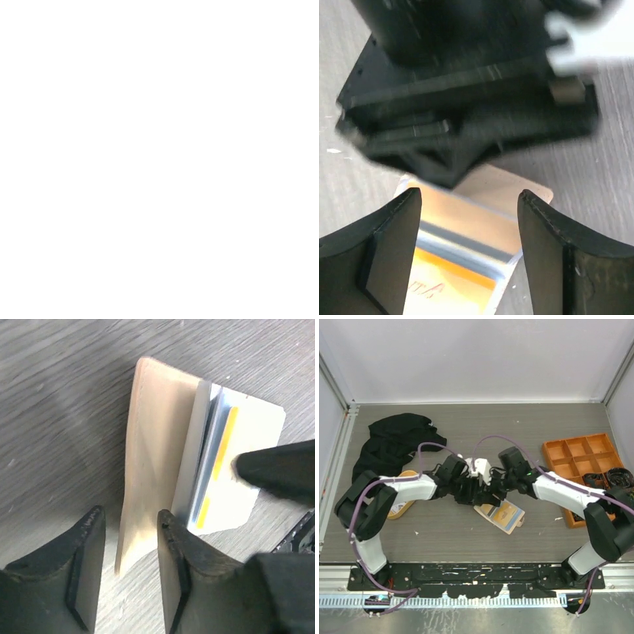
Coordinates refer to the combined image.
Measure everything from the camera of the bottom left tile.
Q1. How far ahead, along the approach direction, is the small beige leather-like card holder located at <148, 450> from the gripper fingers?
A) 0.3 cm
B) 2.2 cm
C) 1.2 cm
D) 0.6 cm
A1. B)

